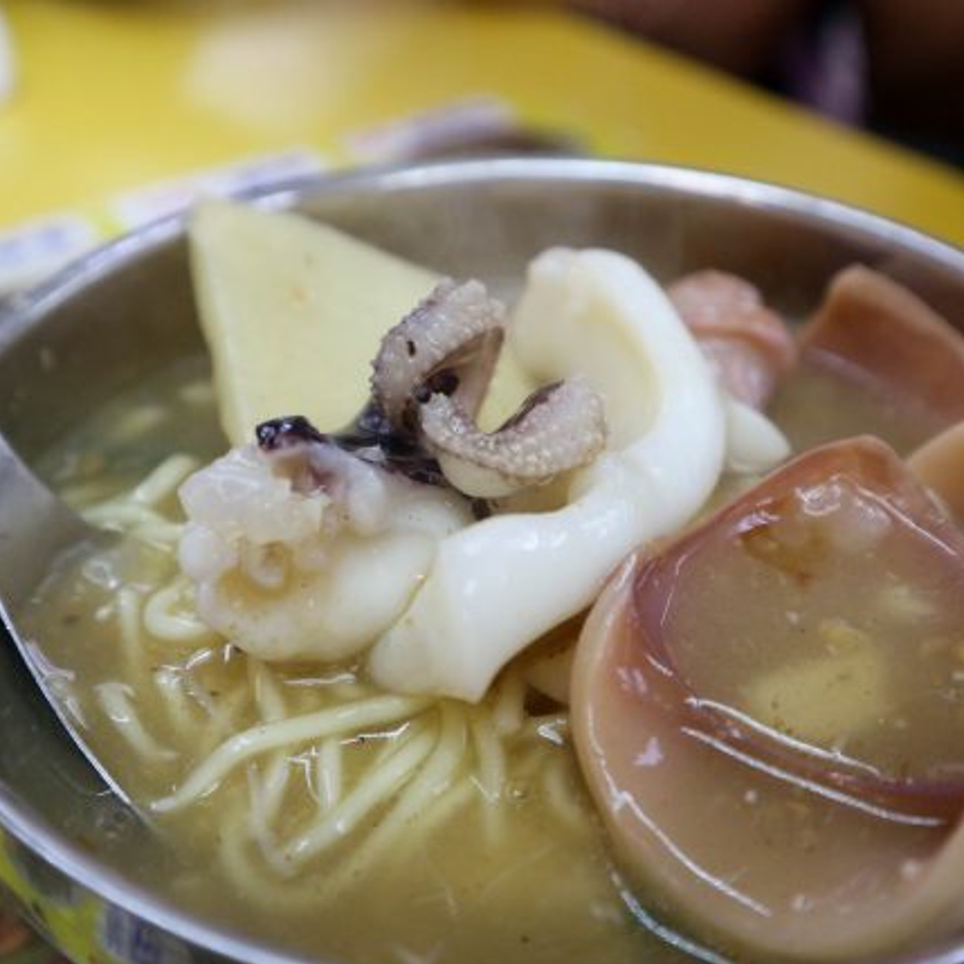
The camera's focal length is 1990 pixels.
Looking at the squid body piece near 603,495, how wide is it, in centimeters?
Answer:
2.8 centimeters
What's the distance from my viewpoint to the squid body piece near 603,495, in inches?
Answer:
8.9 inches
